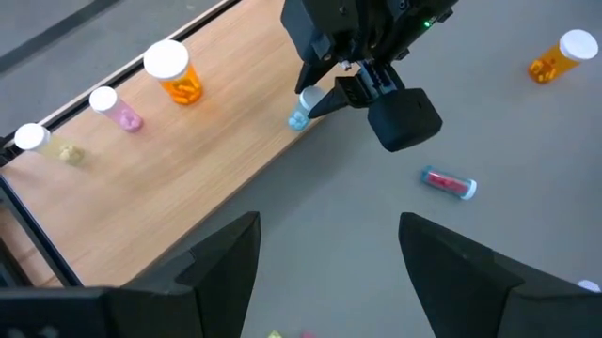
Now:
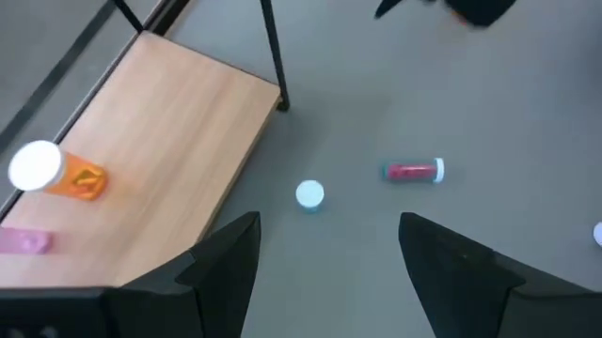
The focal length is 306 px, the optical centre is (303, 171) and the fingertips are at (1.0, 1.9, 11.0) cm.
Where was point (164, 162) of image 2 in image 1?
[251, 98]
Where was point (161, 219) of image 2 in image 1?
[234, 142]
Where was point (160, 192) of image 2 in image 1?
[240, 121]
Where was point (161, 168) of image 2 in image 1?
[248, 101]
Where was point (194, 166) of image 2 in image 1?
[274, 110]
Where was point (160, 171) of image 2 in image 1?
[246, 103]
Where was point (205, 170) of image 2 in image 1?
[283, 117]
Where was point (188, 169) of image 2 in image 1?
[269, 110]
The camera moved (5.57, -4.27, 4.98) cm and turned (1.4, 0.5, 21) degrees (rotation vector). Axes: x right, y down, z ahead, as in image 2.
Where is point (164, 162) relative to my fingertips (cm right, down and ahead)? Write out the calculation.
Same point in image 1: (251, 98)
Lens distortion: small
With the camera's turn undone = (251, 98) rotated by (-1.4, -0.5, -21) degrees = (227, 129)
Shift in x = 227 - 164 = 63 px
Pixels from centre = 227 - 303 = -76 px
Depth = (focal length * move right - pixels from centre * move ahead) / shift = (306 * 5.57 - (-76) * 4.98) / 63 = (1704.42 - (-378.48)) / 63 = 2082.9 / 63 = 33.1 cm
Right of the camera ~ -15.2 cm
Down from the camera ~ -1.0 cm
From the fingertips = (right, down, depth) - fingertips = (-15.2, -1.0, 33.1) - (1.0, 1.9, 11.0) = (-16.2, -2.9, 22.1) cm
Between the fingers? no
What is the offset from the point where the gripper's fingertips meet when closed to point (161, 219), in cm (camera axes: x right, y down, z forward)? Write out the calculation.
Same point in image 1: (234, 142)
Lens distortion: small
With the camera's turn undone = (234, 142) rotated by (-1.4, -0.5, -21) degrees = (227, 176)
Shift in x = 227 - 161 = 66 px
Pixels from centre = 227 - 303 = -76 px
Depth = (focal length * move right - pixels from centre * move ahead) / shift = (306 * 5.57 - (-76) * 4.98) / 66 = (1704.42 - (-378.48)) / 66 = 2082.9 / 66 = 31.6 cm
Right of the camera ~ -14.8 cm
Down from the camera ~ 4.9 cm
From the fingertips = (right, down, depth) - fingertips = (-14.8, 4.9, 31.6) - (1.0, 1.9, 11.0) = (-15.8, 3.0, 20.6) cm
Between the fingers? no
